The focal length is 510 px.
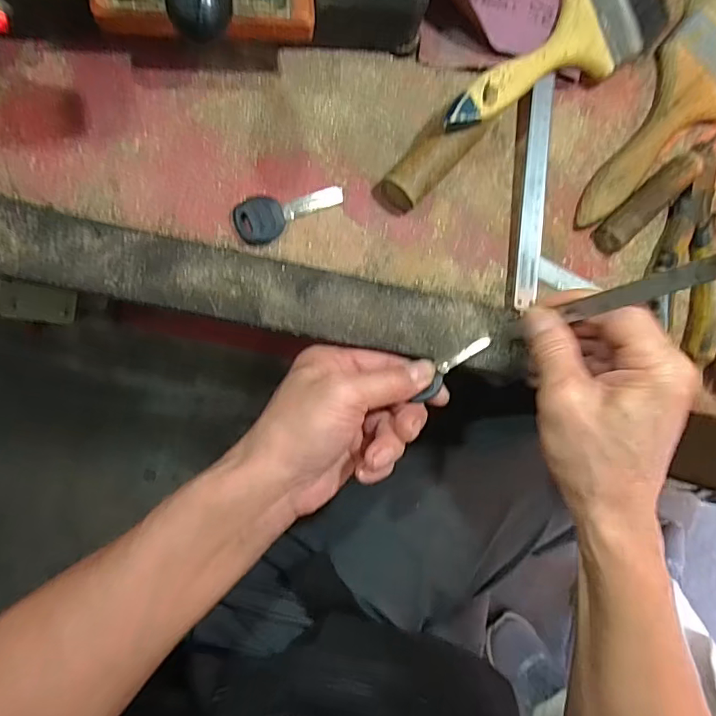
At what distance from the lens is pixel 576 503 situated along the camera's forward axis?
0.27 metres

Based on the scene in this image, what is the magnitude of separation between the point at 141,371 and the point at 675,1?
907mm

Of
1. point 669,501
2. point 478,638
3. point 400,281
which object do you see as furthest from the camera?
point 669,501

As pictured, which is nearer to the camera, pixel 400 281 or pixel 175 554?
pixel 175 554

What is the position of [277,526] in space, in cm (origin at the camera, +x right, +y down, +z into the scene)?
(-4.5, 9.5, 28.7)

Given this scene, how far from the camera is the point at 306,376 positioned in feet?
0.94

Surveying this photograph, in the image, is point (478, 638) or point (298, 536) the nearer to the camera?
point (298, 536)

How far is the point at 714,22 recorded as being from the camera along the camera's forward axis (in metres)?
0.35

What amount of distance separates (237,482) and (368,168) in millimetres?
207

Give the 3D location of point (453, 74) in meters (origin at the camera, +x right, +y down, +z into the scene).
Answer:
(0.063, -0.187, 0.335)

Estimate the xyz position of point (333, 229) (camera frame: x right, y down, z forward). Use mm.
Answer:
(-15, -81, 320)

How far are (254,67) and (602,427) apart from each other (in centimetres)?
29.2

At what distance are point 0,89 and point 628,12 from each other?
0.39m

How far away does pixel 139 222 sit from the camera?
301mm

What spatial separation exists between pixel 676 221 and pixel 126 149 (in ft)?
1.18

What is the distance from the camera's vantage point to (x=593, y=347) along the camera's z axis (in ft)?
0.99

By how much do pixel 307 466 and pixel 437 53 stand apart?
0.911 feet

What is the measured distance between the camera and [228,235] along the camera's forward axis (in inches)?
12.17

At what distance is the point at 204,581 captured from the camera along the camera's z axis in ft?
0.91

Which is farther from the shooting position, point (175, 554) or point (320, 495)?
point (320, 495)

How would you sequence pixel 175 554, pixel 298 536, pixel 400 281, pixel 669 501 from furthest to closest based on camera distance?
pixel 669 501, pixel 298 536, pixel 400 281, pixel 175 554

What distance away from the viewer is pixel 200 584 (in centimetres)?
27.7

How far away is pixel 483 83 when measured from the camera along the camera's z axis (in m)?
0.29
